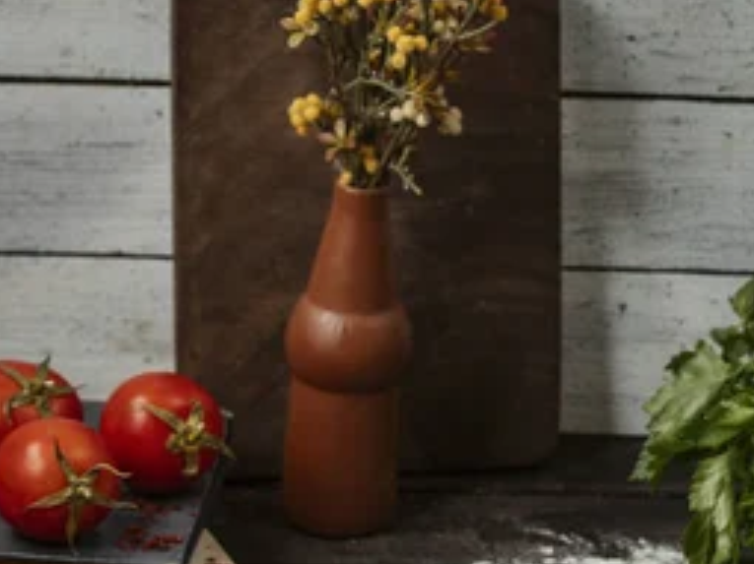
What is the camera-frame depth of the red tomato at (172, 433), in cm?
237.3
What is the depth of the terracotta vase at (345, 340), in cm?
248.4
